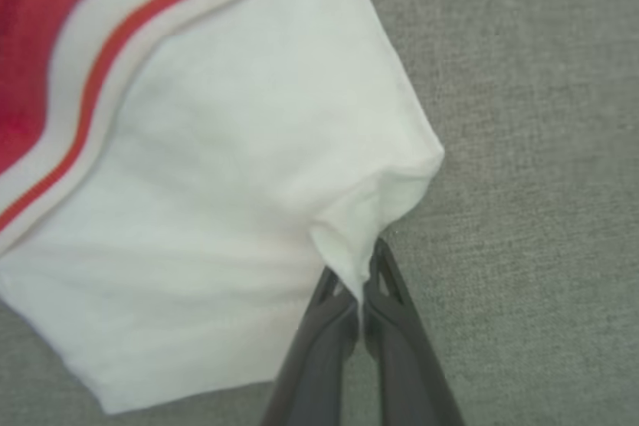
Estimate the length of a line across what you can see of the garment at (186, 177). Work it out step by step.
Real size ≈ 13.3 cm
Opposite edges: (0, 297), (390, 47)
Size in pixels = √((390 - 0)² + (297 - 47)²) = 463 px
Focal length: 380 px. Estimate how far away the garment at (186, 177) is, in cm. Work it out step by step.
Distance = focal length · real size / size in pixels = 380 · 13.3 / 463 = 10.9 cm
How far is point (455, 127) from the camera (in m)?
0.116
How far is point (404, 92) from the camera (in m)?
0.111
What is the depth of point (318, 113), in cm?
10.5
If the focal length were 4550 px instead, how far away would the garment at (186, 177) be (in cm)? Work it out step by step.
Distance = focal length · real size / size in pixels = 4550 · 13.3 / 463 = 130.7 cm
